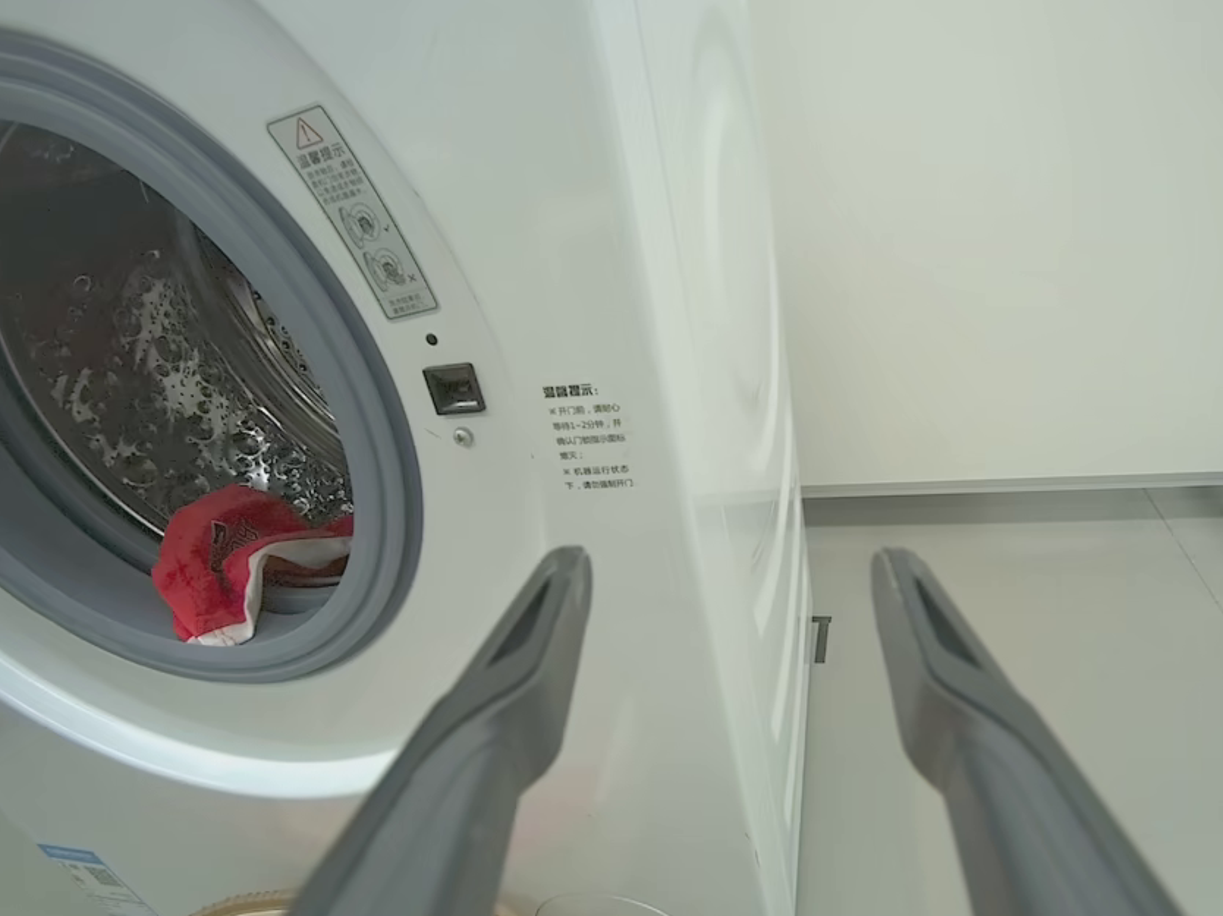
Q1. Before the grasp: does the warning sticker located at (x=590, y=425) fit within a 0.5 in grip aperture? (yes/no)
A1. no

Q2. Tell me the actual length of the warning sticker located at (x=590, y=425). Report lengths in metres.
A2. It's about 0.039 m long.

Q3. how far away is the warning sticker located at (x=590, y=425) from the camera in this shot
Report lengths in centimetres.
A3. Depth: 25.2 cm.

